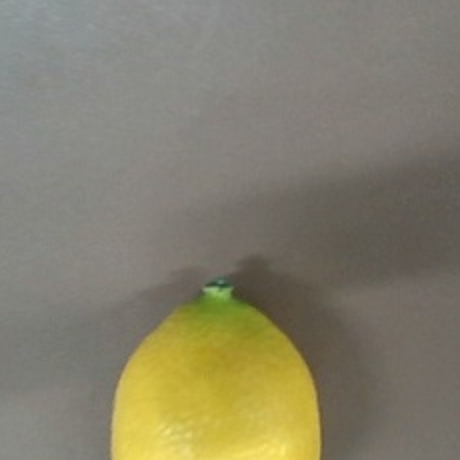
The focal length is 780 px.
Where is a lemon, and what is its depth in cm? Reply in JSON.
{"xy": [217, 433], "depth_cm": 20.2}
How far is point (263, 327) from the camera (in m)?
0.225
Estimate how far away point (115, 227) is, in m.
0.234
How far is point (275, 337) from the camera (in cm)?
22.5
